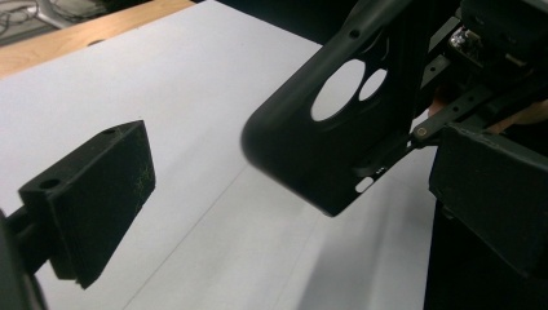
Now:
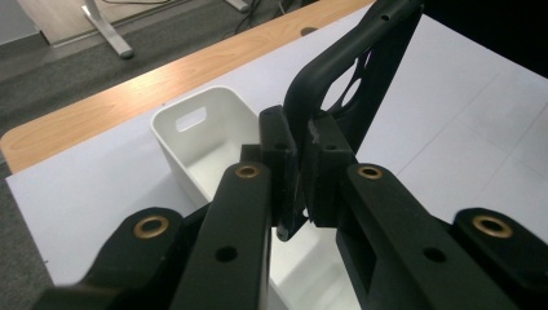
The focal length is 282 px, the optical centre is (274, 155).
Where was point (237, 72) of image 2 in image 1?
out of view
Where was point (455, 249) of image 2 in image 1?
on the gripper
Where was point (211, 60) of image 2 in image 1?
out of view
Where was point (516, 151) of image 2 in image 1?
hidden
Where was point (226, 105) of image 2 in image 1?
out of view
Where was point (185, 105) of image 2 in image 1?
out of view
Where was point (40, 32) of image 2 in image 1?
out of view
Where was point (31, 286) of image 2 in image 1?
out of view
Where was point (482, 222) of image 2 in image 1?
on the gripper
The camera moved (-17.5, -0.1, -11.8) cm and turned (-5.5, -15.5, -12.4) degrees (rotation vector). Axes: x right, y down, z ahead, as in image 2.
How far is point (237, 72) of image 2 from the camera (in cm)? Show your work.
Same point in image 1: out of view, so can't triangulate
Depth: about 46.6 cm
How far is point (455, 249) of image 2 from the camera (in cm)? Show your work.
Same point in image 1: it moves with the camera, so can't triangulate
Depth: about 5.5 cm
